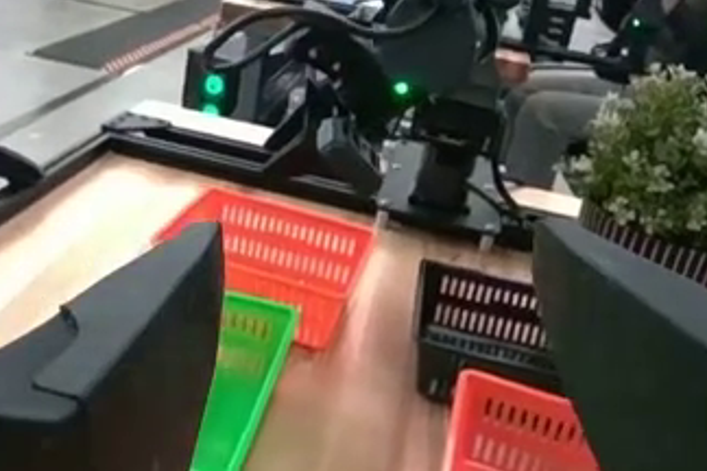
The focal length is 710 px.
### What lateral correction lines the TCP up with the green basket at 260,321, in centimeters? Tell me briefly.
Estimate: 5.4 centimeters to the left.

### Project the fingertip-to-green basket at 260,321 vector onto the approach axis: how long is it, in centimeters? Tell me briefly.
29.8 centimeters from the fingertips.

